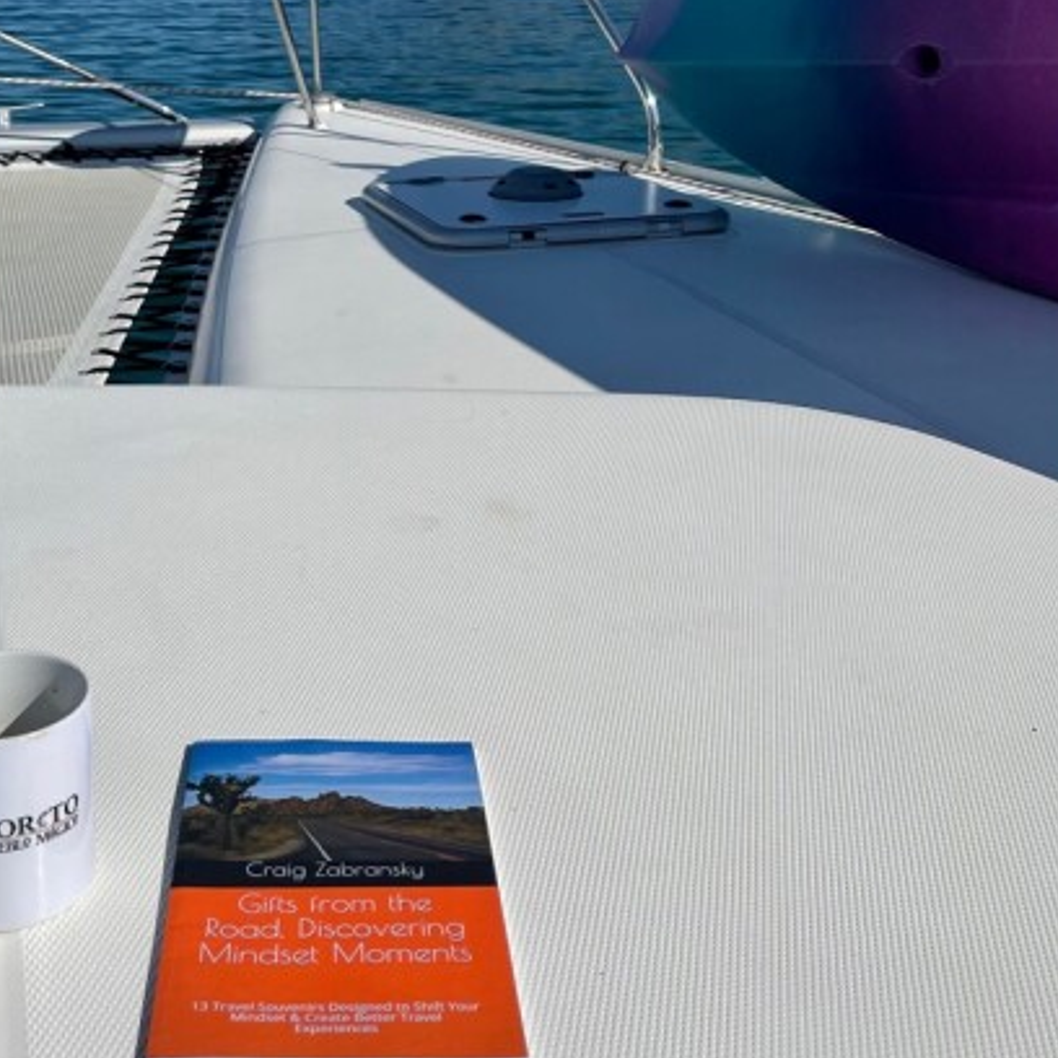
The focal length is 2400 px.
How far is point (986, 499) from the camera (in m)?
1.63
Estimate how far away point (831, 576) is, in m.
1.49
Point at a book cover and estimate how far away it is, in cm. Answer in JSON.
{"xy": [333, 911], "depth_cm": 109.5}
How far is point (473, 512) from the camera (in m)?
1.58
